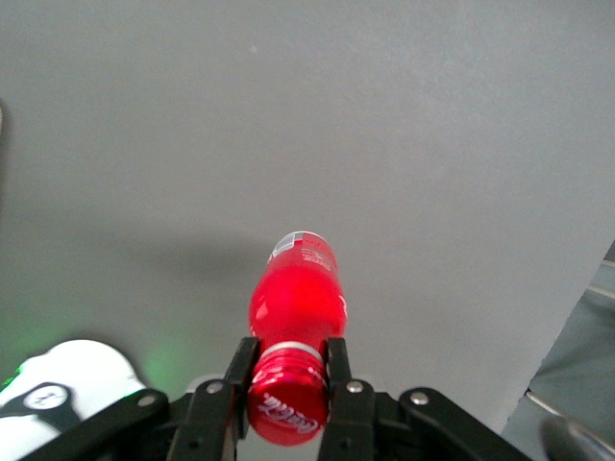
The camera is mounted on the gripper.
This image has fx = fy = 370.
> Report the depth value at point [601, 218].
0.560 m
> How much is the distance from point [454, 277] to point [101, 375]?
0.544 m
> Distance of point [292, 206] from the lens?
0.534 m
